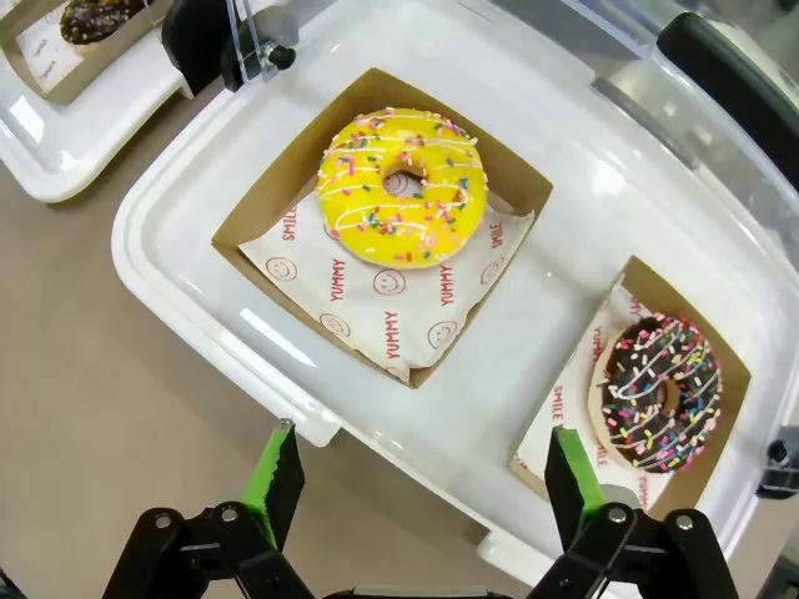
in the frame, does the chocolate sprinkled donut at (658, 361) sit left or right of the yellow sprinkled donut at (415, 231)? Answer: right
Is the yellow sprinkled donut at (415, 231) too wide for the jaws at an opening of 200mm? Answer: no
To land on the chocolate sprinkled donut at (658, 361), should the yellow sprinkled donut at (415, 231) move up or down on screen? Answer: down
